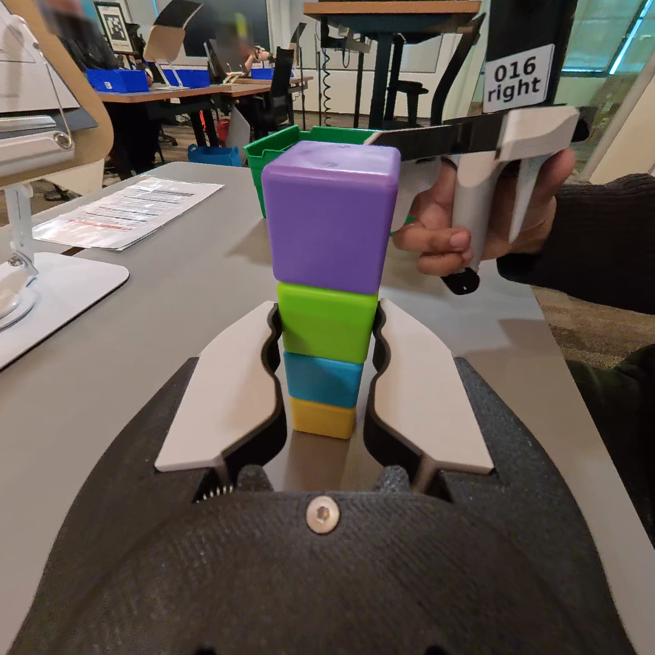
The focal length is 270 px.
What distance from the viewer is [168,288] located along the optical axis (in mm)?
318

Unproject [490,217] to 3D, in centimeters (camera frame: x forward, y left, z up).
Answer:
(20.2, -12.0, 8.1)

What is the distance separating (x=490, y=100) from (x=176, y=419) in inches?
11.24

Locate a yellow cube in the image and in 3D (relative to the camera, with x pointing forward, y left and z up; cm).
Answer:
(322, 418), at (17.2, 0.3, -5.7)

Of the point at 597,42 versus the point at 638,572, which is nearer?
the point at 638,572

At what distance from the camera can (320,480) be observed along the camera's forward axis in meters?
0.174

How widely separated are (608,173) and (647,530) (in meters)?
3.976

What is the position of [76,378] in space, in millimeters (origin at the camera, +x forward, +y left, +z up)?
(227, 207, -42)

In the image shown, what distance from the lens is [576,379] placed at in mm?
309

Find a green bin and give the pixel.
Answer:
(276,148)

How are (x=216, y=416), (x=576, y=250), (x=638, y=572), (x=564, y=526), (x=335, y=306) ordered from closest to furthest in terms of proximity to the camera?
(x=564, y=526) < (x=216, y=416) < (x=335, y=306) < (x=638, y=572) < (x=576, y=250)

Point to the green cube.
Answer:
(326,319)

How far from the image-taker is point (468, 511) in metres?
0.054

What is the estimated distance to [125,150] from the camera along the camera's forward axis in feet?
6.578

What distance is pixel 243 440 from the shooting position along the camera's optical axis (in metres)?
0.067

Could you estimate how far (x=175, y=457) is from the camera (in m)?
0.063

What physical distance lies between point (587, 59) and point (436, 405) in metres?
6.479

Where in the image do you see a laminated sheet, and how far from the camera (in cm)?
(131,209), 48.1 cm

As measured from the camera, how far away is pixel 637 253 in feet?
0.750

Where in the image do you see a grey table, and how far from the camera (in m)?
[177, 283], 0.325 m

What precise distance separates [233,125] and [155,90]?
92.6 centimetres

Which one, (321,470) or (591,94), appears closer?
(321,470)
